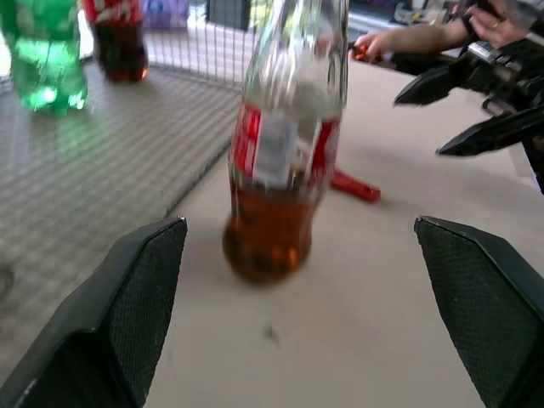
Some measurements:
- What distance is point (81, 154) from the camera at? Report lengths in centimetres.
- Looks like 27.8 cm.
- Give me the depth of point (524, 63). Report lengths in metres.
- The camera is 0.247 m from point (524, 63).
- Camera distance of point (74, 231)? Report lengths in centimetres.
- It's about 21.2 cm away.
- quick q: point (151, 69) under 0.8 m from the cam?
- yes
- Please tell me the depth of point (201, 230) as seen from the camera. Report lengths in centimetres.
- Estimated at 22.6 cm.
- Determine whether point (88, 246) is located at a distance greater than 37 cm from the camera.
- no
